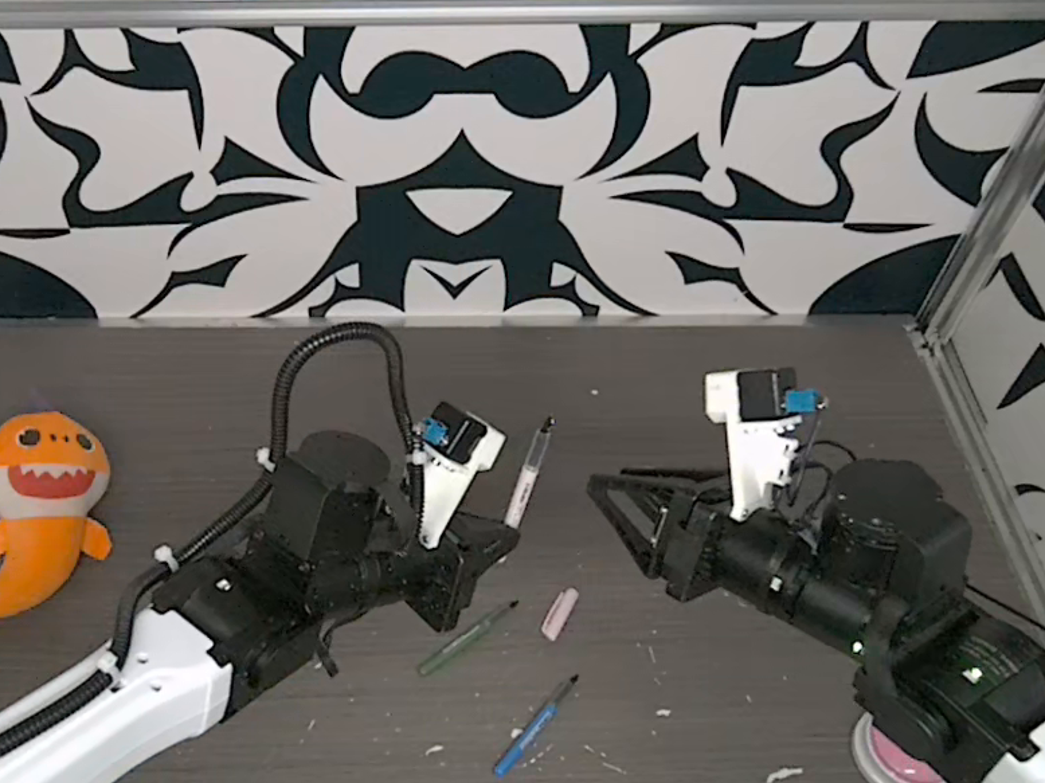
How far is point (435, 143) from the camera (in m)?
1.109
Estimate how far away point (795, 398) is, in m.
0.609
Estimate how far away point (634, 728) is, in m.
0.917
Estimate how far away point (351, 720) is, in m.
0.926
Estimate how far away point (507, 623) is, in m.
0.980
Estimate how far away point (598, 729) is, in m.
0.913
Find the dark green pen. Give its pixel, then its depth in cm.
(443, 654), 95.8 cm
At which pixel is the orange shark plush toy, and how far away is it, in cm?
(40, 477), 98.5 cm
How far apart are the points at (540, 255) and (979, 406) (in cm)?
56.1
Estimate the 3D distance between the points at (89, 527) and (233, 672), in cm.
52.5
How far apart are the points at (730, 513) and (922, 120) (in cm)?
70.2
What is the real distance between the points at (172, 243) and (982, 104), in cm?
90.1
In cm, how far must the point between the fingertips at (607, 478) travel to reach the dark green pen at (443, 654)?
32.7
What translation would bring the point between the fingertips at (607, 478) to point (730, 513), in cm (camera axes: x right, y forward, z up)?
5.8, -8.4, -1.8
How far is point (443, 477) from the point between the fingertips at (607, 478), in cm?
11.5
